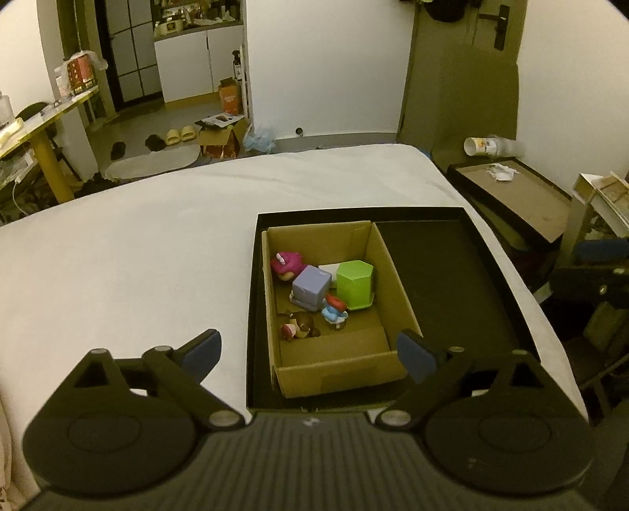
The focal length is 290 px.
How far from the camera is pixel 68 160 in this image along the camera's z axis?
120.8 cm

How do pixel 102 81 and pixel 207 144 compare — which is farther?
pixel 102 81

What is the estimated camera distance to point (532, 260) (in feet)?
2.040

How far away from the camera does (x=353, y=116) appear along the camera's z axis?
63.54 inches

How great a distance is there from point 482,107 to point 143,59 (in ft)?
10.183

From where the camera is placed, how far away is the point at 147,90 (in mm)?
2379

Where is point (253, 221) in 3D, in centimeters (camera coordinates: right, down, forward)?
(-10.7, -7.9, 56.1)

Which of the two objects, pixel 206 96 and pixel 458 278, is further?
pixel 206 96

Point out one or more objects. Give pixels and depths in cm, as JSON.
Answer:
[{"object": "open cardboard carton", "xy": [220, 140], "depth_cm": 147.4}, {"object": "pale oval floor mat", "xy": [153, 163], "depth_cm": 155.9}, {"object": "white sheet", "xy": [165, 220], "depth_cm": 56.5}, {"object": "fallen paper cup", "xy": [482, 146], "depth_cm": 75.1}, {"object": "dark side table", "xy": [511, 197], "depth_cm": 65.8}]

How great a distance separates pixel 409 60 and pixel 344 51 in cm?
41.2

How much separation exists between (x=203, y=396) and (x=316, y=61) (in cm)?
166.7

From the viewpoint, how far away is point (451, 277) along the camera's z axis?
1.487 ft

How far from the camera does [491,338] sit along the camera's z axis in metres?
0.366

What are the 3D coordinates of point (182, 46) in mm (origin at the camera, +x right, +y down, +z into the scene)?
(-1090, -1867, 1838)

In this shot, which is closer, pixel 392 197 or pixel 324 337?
pixel 324 337

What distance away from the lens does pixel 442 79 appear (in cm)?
67.1

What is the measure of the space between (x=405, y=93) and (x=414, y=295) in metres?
1.578

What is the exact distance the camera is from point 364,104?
5.115 feet
